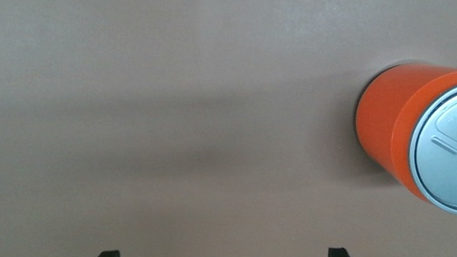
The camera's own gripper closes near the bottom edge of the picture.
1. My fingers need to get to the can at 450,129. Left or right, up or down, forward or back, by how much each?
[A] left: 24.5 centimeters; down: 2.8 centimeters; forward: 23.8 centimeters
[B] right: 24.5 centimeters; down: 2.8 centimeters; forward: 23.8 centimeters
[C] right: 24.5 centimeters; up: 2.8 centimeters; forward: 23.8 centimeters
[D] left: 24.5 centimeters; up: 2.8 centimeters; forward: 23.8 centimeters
[C]
